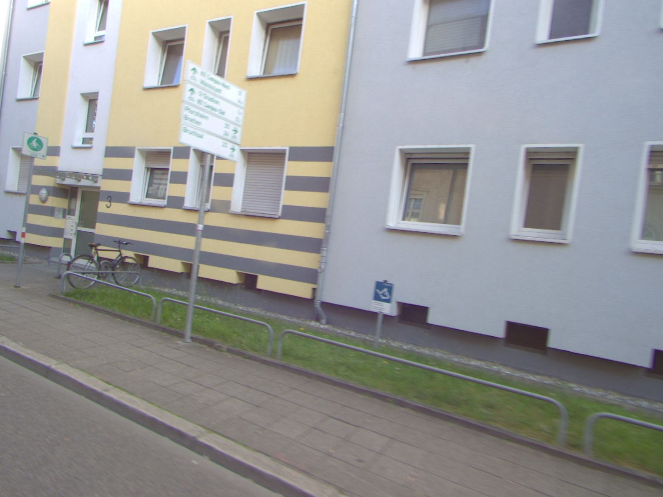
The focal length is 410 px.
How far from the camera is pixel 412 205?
7560 mm

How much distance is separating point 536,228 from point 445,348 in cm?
224

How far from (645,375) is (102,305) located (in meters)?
8.11

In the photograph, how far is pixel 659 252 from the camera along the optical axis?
5.28 meters

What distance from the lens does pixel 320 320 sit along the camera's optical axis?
25.1 ft

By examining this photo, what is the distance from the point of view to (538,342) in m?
6.13

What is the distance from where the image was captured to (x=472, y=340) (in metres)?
6.40

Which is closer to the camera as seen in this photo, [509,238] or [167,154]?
[509,238]

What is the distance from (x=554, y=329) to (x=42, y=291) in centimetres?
901

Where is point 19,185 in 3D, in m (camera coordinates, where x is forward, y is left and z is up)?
(12.69, 9.93, 1.92)

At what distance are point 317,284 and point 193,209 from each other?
11.5 feet

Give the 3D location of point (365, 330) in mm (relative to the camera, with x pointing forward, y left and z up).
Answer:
(7265, -596, -1413)

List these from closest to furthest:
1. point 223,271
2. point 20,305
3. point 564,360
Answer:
1. point 564,360
2. point 20,305
3. point 223,271

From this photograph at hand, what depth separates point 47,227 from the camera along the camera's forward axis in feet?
37.2

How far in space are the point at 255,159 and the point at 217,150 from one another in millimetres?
3273

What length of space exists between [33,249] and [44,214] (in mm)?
1293

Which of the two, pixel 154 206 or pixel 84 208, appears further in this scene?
pixel 84 208

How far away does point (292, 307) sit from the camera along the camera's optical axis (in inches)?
315

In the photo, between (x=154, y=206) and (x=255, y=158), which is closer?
(x=255, y=158)

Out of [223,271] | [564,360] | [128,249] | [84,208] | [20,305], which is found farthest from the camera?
[84,208]

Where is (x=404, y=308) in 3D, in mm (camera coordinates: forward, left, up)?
(7119, -1265, -1004)

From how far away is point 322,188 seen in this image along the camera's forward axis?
7.69 meters

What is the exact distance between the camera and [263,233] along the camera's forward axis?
8247mm
